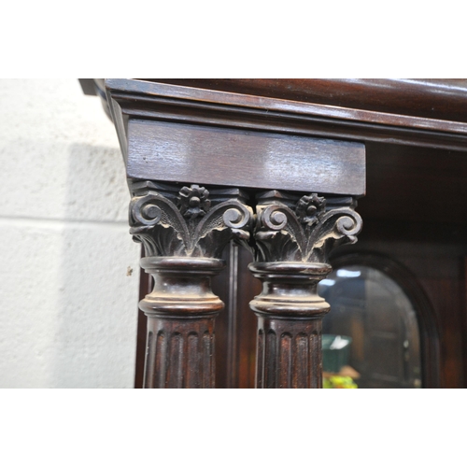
> Check if the arched wooden frame is closer to camera than the dark wood panel @ column 243, row 159. True or false?
False.
> Check if the point at column 390, row 120 is closer to camera than the point at column 397, row 229. True or false?
True.
> how far away is the point at column 344, row 170 from the camera in this shot
Use inches. No need to be exact.
18 in.
> Estimate the distance from the camera to the point at column 298, row 137. Use inches. No need to be exact.
Somewhere near 17 in.
